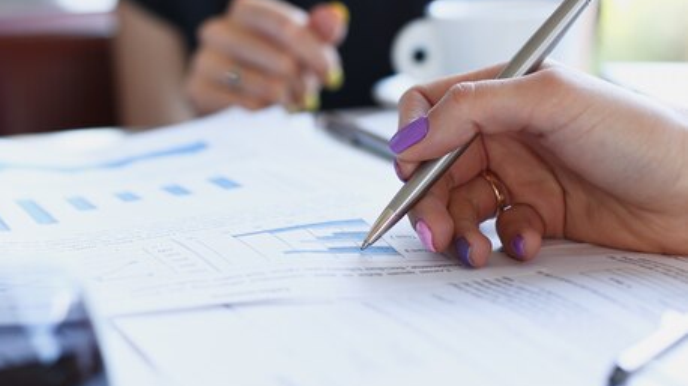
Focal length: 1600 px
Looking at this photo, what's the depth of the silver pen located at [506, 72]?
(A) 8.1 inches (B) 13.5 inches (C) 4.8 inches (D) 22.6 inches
D

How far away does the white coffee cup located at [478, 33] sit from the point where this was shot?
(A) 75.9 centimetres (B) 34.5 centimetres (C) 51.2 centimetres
A

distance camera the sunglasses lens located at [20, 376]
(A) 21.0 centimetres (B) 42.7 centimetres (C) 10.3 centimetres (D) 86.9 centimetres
B

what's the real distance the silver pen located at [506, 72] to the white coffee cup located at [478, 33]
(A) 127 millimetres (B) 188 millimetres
B

